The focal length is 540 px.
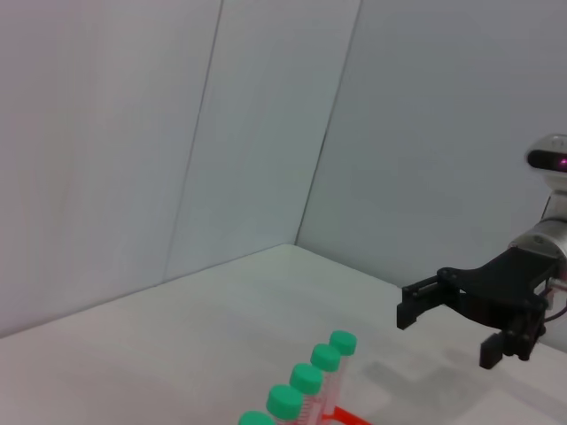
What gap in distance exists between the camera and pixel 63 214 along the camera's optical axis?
0.527 metres

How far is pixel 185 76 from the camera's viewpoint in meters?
0.609

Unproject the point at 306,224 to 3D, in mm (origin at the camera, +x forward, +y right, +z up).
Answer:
(1043, 58, -18)

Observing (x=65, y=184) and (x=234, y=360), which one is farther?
(x=234, y=360)

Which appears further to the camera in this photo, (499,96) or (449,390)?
(499,96)

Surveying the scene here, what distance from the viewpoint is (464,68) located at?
34.80 inches

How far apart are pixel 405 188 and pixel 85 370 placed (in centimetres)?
63.2

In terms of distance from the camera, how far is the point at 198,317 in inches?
25.64

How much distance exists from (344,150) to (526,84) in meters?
0.313

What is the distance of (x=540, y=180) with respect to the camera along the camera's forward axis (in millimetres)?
852

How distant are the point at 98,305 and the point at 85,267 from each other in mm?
60

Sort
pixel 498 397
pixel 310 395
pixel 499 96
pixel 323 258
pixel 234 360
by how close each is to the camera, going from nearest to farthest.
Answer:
pixel 310 395 → pixel 234 360 → pixel 498 397 → pixel 499 96 → pixel 323 258

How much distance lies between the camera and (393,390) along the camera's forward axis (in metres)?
0.608

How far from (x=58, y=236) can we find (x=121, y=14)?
22.0 centimetres

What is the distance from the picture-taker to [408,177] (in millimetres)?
944

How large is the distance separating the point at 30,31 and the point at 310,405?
14.01 inches

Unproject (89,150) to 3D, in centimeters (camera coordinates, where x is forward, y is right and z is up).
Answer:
(52.7, -18.2, 6.3)

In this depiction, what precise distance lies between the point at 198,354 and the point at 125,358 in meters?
0.078

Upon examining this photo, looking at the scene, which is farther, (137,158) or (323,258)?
(323,258)

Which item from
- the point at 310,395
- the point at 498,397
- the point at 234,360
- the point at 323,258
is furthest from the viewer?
the point at 323,258

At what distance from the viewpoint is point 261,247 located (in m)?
0.937

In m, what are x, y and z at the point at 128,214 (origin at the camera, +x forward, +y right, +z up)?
(0.610, -0.167, 0.000)

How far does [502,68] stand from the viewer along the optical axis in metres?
0.858
